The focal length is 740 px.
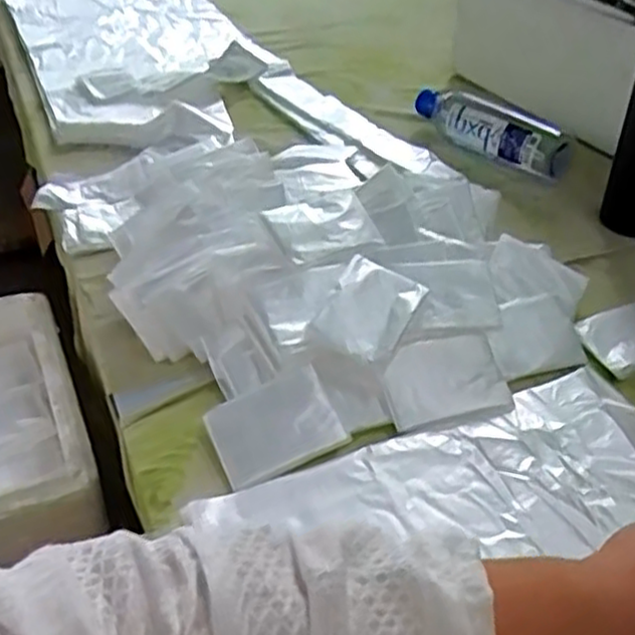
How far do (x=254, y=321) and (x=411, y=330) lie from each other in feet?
0.39

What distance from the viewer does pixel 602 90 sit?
38.30 inches

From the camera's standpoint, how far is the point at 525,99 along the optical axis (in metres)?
1.04

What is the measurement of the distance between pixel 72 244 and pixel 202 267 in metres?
0.17

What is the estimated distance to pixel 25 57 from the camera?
111.9cm

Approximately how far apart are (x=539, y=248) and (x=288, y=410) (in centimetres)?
28.0

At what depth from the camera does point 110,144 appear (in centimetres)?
89.8

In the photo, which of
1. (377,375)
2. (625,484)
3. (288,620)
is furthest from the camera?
(377,375)

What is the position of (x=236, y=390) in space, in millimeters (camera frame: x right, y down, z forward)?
(-58, 53, 547)

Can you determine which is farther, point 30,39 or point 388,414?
point 30,39

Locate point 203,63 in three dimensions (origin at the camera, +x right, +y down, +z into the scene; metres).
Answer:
(-0.160, -0.360, 1.067)

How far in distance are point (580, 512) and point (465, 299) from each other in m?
0.18

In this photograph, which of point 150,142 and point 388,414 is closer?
point 388,414

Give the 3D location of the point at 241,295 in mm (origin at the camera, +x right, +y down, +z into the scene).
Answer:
(-58, -17, 589)

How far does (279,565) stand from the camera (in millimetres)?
285

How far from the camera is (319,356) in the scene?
0.54 metres

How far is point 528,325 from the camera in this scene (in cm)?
57.7

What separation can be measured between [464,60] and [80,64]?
550 mm

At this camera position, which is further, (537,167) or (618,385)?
(537,167)

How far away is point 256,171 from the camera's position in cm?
70.2

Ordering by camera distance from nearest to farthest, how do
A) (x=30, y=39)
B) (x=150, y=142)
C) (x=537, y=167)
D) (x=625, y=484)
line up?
(x=625, y=484) < (x=537, y=167) < (x=150, y=142) < (x=30, y=39)

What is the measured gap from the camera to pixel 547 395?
21.44 inches

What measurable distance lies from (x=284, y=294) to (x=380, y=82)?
620 millimetres
